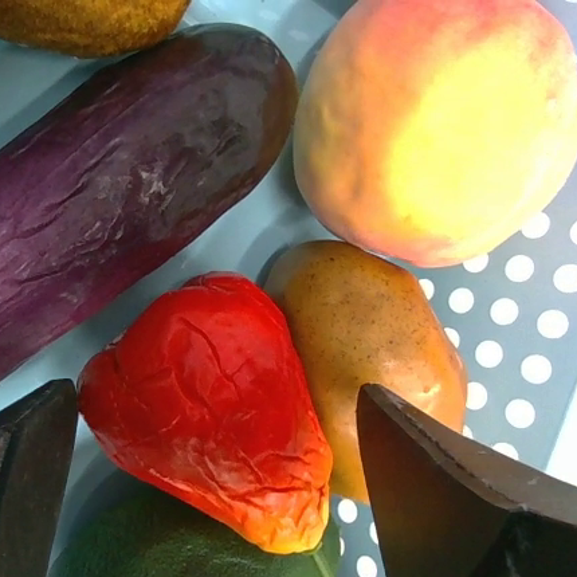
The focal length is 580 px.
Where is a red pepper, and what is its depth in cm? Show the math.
Pixel: (196, 405)
Endpoints: (163, 489), (301, 363)
Size in the image = sqrt((301 - 163)^2 + (489 - 363)^2) = 187 px
Real size: about 4.5 cm
Distance from the camera = focal length * real size / size in the image = 580 * 4.5 / 187 = 14.0 cm
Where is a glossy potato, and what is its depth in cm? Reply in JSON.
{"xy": [371, 338], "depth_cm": 15.6}
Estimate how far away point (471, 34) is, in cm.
12.8
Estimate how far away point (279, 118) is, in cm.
14.6
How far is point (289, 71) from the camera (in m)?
0.150
